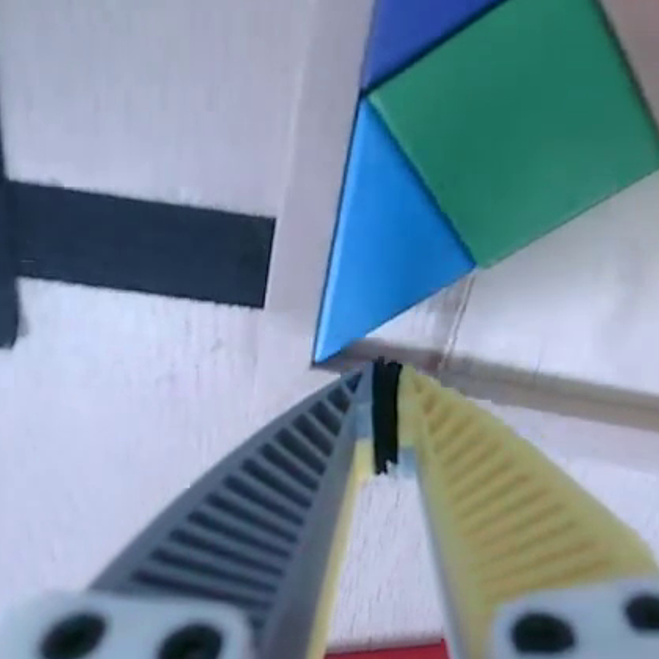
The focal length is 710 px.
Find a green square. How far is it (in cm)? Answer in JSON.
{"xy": [523, 123], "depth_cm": 11.2}
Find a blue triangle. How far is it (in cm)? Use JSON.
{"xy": [397, 248], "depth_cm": 12.2}
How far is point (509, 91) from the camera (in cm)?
10.9
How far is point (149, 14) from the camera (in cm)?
11.0
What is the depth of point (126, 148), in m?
0.12
